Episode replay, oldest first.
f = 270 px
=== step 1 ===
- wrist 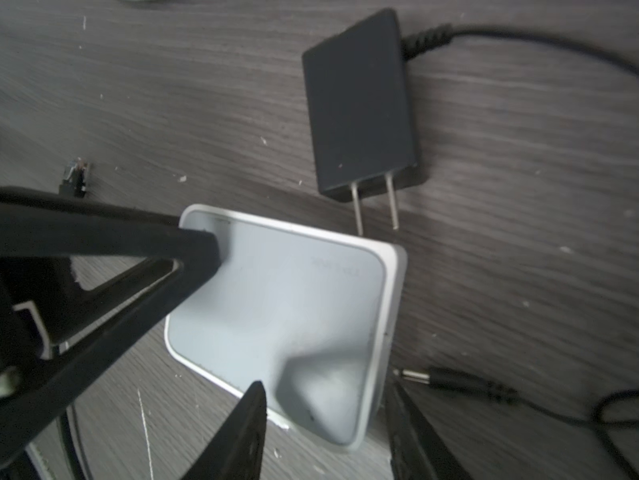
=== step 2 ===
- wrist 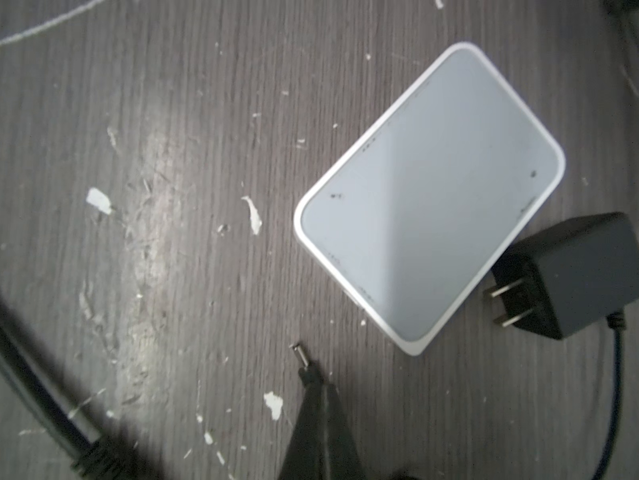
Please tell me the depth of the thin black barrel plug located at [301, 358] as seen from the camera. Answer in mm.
About 116 mm
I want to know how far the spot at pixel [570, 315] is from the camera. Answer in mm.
About 104 mm
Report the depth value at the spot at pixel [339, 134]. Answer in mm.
About 124 mm
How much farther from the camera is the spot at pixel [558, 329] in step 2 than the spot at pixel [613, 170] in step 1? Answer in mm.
27 mm
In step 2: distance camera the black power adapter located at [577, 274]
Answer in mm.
About 105 mm
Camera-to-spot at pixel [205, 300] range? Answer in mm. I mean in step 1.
About 120 mm
